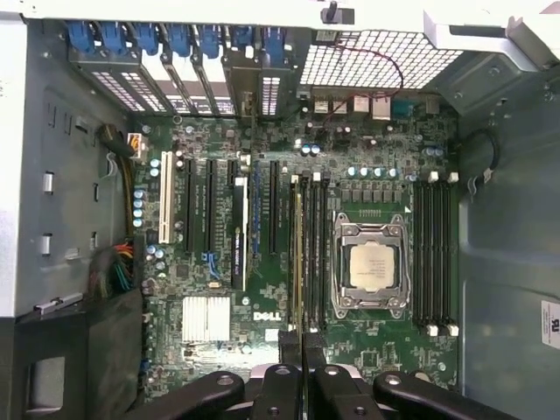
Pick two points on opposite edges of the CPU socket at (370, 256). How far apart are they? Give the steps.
True span ≈ 8.4 cm
Opposite edges: (370, 223), (370, 309)
Span in the image = 309 - 223 = 86 px
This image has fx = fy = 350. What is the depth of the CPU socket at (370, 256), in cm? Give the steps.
Depth = focal length · true span / span in the image = 350 · 8.4 / 86 = 34.2 cm
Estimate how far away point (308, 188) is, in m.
0.343
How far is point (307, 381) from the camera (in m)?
0.125
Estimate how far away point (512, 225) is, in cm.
27.9
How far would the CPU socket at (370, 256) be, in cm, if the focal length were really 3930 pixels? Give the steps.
Depth = focal length · true span / span in the image = 3930 · 8.4 / 86 = 383.9 cm
